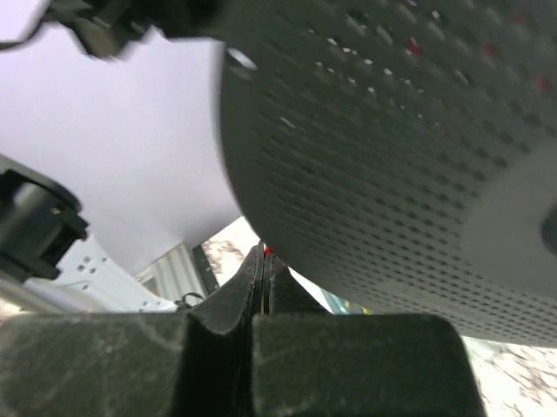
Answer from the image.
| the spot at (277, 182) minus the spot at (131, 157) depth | -58.3 cm |
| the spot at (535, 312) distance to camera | 10.1 cm |
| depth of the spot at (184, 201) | 75.0 cm |
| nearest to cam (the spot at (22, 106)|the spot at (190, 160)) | The spot at (22, 106) |
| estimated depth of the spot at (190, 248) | 80.7 cm |
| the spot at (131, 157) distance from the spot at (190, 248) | 25.6 cm |
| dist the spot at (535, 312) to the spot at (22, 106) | 67.7 cm |
